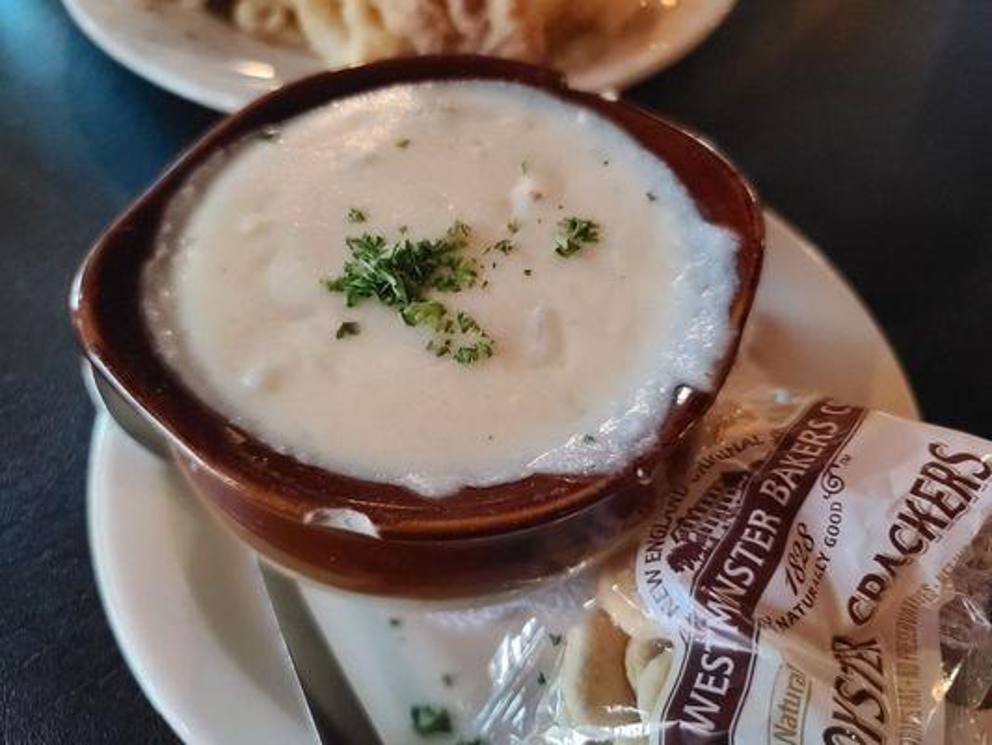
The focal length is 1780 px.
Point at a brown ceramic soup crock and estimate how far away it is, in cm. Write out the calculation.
Location: (401, 514)
Edges: (116, 392), (724, 375)
Size in pixels = √((724 − 116)² + (392 − 375)²) = 608 px
Physical size ≈ 11.3 cm
Distance = focal length × physical size / size in pixels = 1780 × 11.3 / 608 = 33.1 cm
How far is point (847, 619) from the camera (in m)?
0.321
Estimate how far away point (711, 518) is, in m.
0.334
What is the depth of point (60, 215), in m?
0.453
